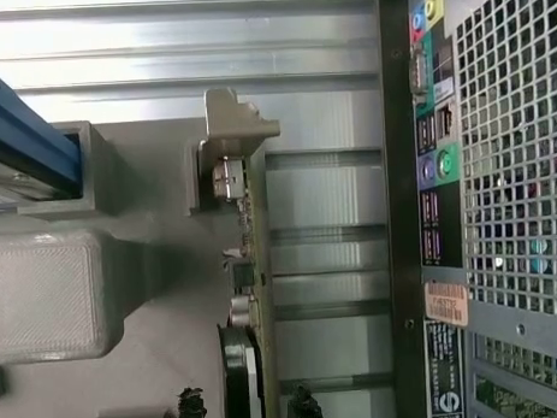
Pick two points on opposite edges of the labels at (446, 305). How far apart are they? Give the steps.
True span ≈ 1.8 cm
Opposite edges: (446, 283), (446, 323)
Span in the image = 323 - 283 = 40 px
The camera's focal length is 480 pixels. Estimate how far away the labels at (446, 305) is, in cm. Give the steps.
Distance = focal length × true span / span in the image = 480 × 1.8 / 40 = 21.6 cm
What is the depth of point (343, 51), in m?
0.246
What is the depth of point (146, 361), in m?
0.243
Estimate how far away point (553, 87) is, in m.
0.140
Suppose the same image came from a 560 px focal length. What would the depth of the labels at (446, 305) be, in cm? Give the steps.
Distance = focal length × true span / span in the image = 560 × 1.8 / 40 = 25.2 cm
